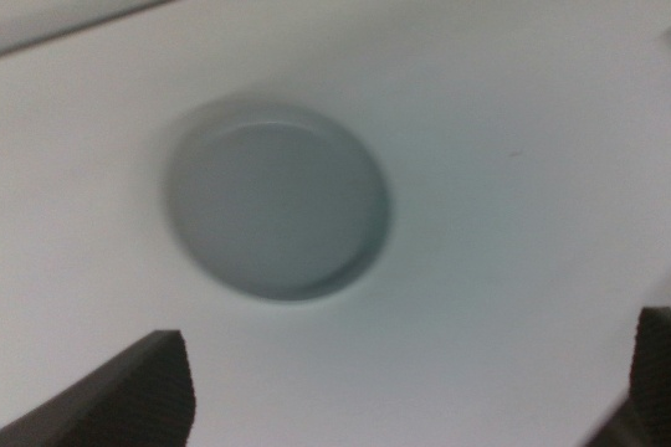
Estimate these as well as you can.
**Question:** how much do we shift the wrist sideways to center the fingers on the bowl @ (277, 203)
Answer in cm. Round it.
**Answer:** 10 cm to the left

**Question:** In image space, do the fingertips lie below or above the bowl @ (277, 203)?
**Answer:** below

